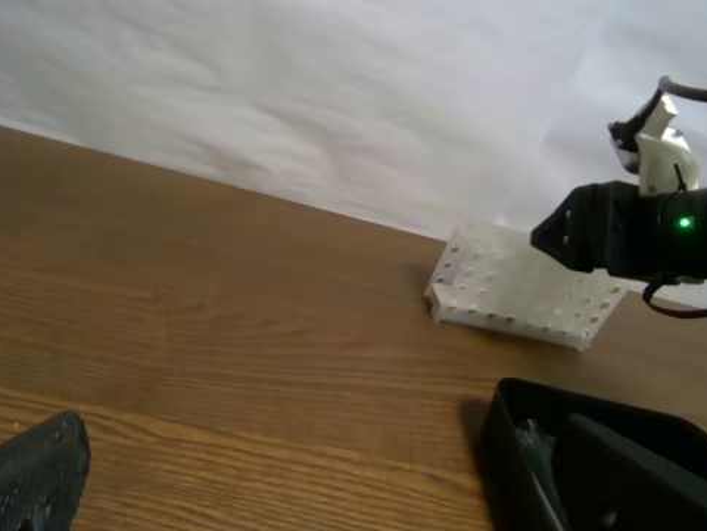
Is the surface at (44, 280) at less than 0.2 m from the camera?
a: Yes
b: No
b
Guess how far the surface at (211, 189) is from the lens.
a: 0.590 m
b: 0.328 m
a
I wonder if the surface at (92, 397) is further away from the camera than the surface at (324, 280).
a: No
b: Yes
a
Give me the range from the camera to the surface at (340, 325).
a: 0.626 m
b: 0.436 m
b
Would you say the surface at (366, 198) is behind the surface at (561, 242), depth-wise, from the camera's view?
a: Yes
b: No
a
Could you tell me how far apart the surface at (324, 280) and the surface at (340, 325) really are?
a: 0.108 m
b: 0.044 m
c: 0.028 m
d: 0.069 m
d
